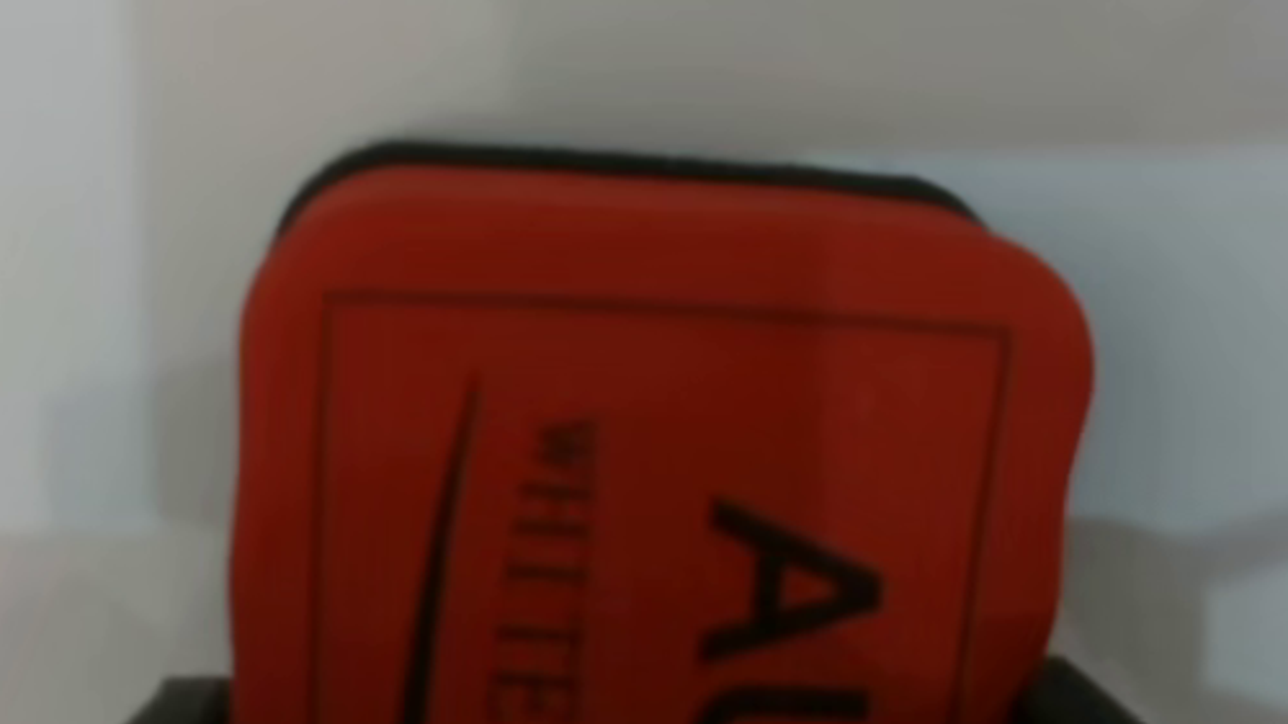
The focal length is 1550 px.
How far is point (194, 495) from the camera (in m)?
0.134
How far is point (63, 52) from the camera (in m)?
0.123
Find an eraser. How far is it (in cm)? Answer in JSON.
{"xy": [647, 586], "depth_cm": 10.7}
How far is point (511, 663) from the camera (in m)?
0.107
